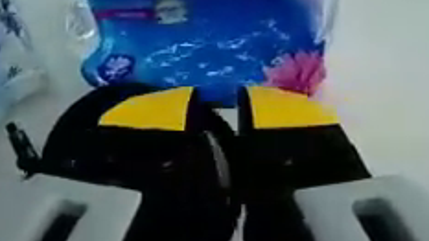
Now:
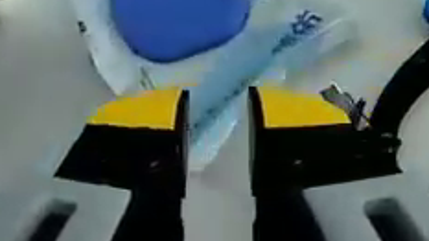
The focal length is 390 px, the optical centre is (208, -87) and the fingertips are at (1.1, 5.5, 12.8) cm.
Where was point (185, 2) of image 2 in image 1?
out of view
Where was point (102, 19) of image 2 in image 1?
out of view
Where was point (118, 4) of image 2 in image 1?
out of view
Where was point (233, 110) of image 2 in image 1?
out of view
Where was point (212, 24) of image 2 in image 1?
out of view
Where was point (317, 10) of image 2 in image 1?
[23, 64]
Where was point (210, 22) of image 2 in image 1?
out of view
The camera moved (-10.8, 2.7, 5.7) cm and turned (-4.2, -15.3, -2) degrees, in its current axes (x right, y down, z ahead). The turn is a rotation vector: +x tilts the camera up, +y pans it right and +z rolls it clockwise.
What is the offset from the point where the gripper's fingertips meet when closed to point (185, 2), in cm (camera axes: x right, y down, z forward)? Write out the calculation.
Same point in image 1: out of view, so can't triangulate
Estimated depth: about 21.9 cm
Right of the camera = (x - centre x) * depth / focal length = (185 - 208) * 21.9 / 390 = -1.3 cm
Down from the camera = (y - centre y) * depth / focal length = (2 - (-87)) * 21.9 / 390 = 5.0 cm
From the fingertips = (right, down, depth) - fingertips = (-1.3, 5.0, 21.9) - (1.1, 5.5, 12.8) = (-2.4, -0.5, 9.1) cm
If I closed now, would that point be between the fingertips? no
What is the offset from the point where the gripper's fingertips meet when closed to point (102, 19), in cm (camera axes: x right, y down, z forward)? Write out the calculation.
Same point in image 1: out of view, so can't triangulate
Estimated depth: about 24.5 cm
Right of the camera: about -7.0 cm
Down from the camera: about 7.0 cm
From the fingertips = (right, down, depth) - fingertips = (-7.0, 7.0, 24.5) - (1.1, 5.5, 12.8) = (-8.1, 1.5, 11.7) cm
If I closed now, would that point be between the fingertips? no
